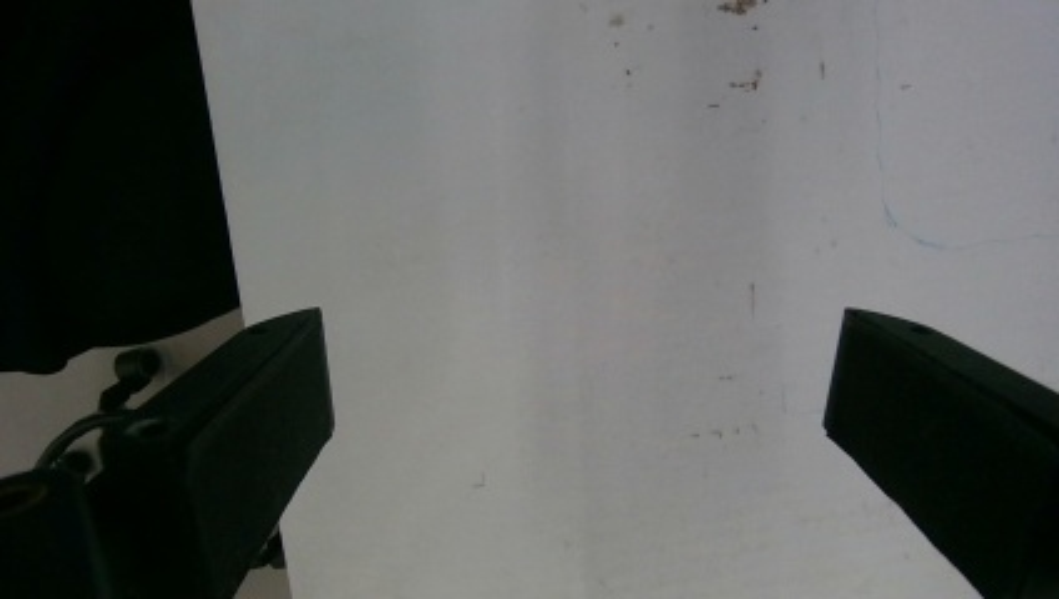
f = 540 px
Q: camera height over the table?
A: About 25.0cm.
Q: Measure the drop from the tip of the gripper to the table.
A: About 14.0cm.
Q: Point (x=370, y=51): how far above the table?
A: About 0.0cm.
